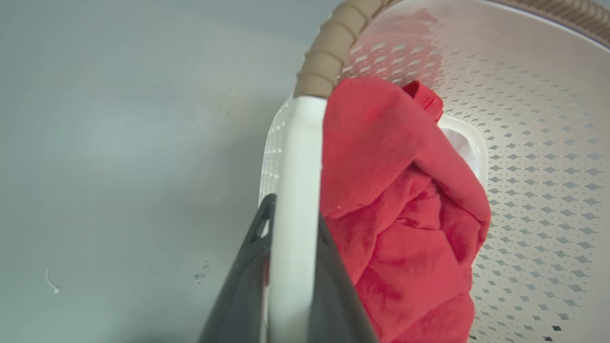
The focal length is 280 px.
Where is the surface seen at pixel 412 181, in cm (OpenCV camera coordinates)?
(4.5, 0.4, 11.8)

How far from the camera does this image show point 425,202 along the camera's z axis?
123 mm

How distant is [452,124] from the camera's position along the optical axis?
251 millimetres

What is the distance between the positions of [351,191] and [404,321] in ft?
0.20

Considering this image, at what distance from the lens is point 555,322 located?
0.711 feet

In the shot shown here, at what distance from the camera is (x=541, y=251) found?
24.3cm

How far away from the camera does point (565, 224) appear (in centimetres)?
23.6

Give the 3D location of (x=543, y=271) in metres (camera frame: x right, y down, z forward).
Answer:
(0.209, 0.088, 0.239)

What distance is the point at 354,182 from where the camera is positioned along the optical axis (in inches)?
4.49

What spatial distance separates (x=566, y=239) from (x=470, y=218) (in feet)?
0.53

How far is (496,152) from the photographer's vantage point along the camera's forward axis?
0.858 ft

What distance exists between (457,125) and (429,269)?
17.5 cm

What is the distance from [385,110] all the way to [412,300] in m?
0.08

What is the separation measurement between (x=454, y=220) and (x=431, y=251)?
0.118 feet

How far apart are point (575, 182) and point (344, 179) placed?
0.24 metres

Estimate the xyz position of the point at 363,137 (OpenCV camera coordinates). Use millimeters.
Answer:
(24, -14, 119)

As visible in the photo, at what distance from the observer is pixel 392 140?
4.44 inches

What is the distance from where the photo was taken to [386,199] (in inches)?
4.66
